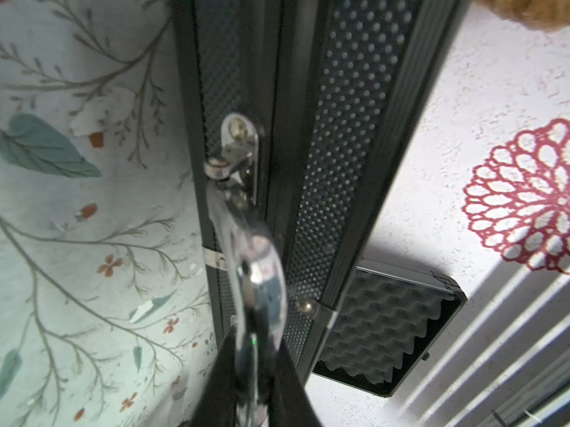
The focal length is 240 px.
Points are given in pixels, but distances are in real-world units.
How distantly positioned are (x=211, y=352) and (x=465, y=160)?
44.0 cm

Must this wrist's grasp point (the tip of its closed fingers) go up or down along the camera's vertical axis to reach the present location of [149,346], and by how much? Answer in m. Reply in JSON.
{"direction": "down", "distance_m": 0.039}

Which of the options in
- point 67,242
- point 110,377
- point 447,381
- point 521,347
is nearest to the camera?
point 67,242

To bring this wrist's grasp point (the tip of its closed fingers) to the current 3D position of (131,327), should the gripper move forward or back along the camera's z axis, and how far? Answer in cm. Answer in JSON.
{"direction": "forward", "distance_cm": 4.4}

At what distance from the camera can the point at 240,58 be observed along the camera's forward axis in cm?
6.6

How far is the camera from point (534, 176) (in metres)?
0.371

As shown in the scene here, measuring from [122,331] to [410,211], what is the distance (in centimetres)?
46.7

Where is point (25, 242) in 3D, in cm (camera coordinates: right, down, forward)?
(-9.9, 1.0, 8.0)

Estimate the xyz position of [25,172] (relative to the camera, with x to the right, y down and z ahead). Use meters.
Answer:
(-0.091, -0.014, 0.073)

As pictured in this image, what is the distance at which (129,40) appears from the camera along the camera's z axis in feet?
0.280

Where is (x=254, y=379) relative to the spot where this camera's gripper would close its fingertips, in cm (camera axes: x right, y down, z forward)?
(0.3, -0.8, -3.2)

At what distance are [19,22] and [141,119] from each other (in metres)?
0.043

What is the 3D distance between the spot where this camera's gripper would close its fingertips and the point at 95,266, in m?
0.086

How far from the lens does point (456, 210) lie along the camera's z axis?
1.404 ft

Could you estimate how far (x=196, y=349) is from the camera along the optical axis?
0.708 ft

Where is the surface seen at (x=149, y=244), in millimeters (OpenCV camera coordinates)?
(-78, 17, 128)

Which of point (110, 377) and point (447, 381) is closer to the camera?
point (110, 377)

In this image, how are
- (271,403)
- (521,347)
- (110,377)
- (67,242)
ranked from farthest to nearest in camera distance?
(521,347) → (110,377) → (67,242) → (271,403)

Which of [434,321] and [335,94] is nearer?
[335,94]

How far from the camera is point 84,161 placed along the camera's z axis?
87mm

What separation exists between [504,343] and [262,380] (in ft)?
1.866

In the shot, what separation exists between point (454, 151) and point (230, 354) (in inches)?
17.71

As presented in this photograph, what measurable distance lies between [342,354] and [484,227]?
1.187 ft

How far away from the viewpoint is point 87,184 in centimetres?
9.1

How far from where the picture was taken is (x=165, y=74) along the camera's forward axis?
0.334 feet

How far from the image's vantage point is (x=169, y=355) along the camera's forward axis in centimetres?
18.4

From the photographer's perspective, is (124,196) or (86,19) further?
(124,196)
